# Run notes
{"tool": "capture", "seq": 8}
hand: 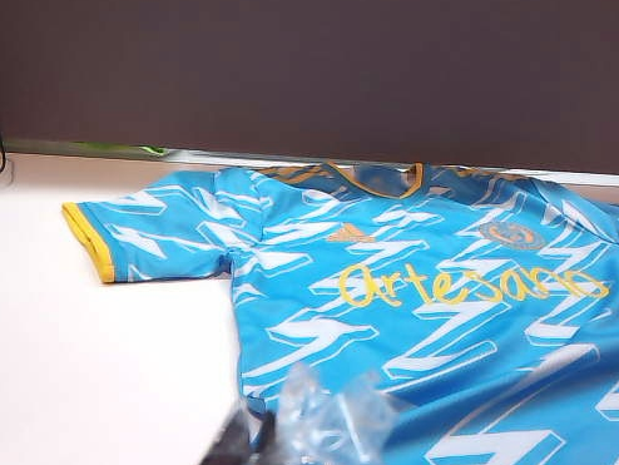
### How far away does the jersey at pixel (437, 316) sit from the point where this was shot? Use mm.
478

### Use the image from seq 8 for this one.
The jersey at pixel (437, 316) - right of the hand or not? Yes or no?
Yes.

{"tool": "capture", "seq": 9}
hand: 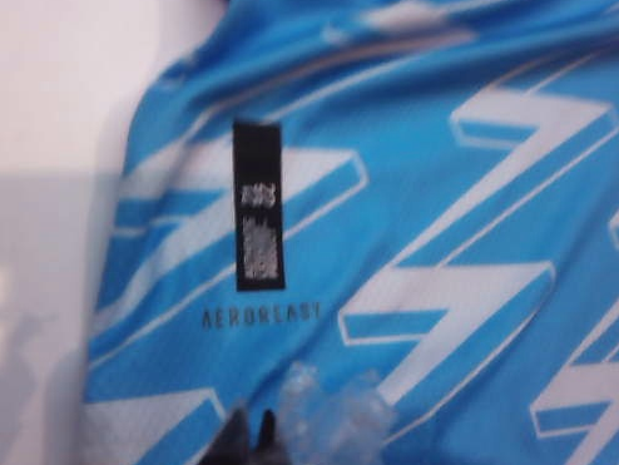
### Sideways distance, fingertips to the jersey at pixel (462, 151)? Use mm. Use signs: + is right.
66

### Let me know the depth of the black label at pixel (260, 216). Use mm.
176

